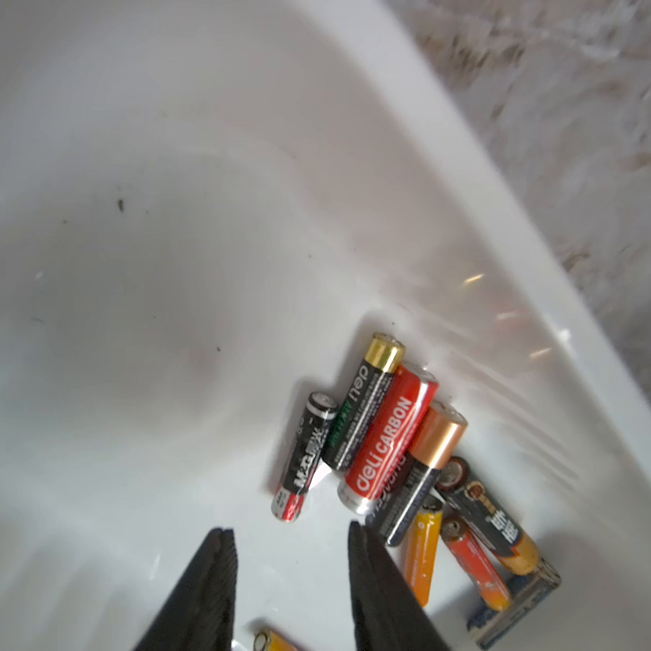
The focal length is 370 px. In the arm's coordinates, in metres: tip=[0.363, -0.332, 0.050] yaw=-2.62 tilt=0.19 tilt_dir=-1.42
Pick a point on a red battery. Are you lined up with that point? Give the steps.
Red battery: at (414, 387)
Spot straight below the gripper: (288, 474)
Offset right in the picture ≈ 0.038 m
Offset up in the picture ≈ 0.030 m
Picture right, in the arm's axes = (cos(yaw), sin(yaw)) = (cos(-2.62), sin(-2.62)) = (-0.867, -0.498)
Picture up, in the arm's axes = (-sin(yaw), cos(yaw)) = (0.498, -0.867)
Move = offset right * picture right + offset up * picture up = 0.038 * (-0.867, -0.498) + 0.030 * (0.498, -0.867) = (-0.018, -0.045) m
New position = tip + move = (0.363, -0.332) + (-0.018, -0.045) = (0.345, -0.377) m
Distance to move = sqrt((-0.018)^2 + (-0.045)^2) = 0.048 m
Lined up (within 0.02 m)? 0.048 >= 0.02, so no
